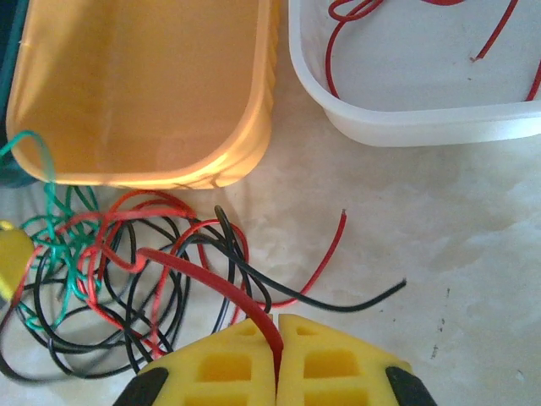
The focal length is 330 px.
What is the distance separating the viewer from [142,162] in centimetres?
24.7

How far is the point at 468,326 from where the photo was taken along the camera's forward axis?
17.7 cm

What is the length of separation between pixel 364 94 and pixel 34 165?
206 mm

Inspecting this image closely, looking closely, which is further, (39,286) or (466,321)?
(39,286)

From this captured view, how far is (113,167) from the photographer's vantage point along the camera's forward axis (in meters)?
0.252

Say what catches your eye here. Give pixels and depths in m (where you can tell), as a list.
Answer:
- white bin [406,128]: 0.146 m
- black cable [341,308]
- red cable [199,271]

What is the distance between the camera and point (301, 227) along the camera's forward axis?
210mm

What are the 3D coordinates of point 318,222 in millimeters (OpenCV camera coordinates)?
(30, 10, 208)

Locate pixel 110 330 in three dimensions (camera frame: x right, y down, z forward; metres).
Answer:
(-0.112, 0.087, 0.231)

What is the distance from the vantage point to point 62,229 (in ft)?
0.759

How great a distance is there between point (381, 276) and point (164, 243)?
0.477ft

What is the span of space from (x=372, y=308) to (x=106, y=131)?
0.758 feet

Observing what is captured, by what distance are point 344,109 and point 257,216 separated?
96 millimetres

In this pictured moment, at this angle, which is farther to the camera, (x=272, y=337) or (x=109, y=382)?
(x=109, y=382)

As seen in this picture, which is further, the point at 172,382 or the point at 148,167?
the point at 148,167

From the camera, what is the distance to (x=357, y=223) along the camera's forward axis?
202mm

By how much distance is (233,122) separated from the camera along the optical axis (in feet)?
0.765

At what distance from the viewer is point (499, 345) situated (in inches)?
6.76
